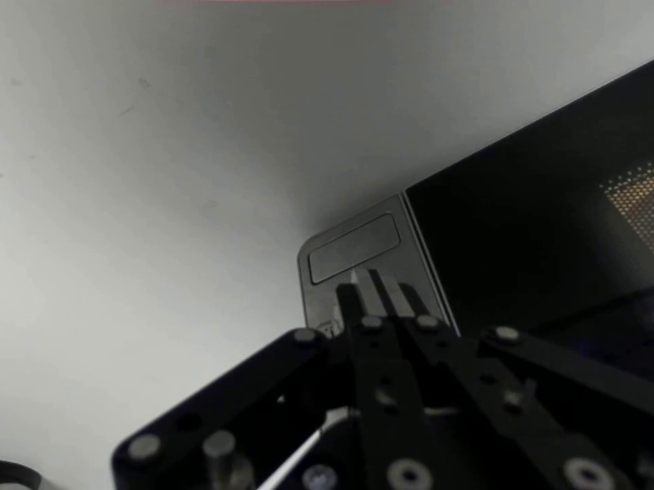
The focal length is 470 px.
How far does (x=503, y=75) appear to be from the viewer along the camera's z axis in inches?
9.93

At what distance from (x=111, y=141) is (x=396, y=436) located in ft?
0.746

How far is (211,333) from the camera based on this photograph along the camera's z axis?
39.6 centimetres

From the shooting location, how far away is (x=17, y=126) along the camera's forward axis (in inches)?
9.06

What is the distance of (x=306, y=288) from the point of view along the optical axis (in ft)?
0.941

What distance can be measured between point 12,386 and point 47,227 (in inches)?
9.37

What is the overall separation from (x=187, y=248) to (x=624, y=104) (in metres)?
0.263

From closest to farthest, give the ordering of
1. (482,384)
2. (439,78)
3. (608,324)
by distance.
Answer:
(482,384) < (608,324) < (439,78)

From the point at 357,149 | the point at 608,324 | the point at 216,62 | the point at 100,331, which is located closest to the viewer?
the point at 608,324

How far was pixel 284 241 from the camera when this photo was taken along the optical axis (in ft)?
1.062

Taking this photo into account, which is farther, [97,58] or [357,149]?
[357,149]

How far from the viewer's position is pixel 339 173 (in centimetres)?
28.5

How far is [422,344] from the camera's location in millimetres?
122

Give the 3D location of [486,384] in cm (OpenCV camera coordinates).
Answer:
(3.2, 2.9, 9.9)

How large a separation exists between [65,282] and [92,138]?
5.31 inches

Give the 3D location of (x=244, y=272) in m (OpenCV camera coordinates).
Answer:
(-0.062, 0.020, 0.342)

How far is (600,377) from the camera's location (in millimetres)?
108

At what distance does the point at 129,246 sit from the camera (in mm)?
306

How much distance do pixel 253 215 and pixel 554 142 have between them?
0.174 metres

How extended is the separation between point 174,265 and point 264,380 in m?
0.243

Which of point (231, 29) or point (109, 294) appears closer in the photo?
point (231, 29)

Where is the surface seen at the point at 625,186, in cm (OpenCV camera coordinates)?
(13.4, -2.6, 22.6)

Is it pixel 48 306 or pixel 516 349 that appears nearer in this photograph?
pixel 516 349
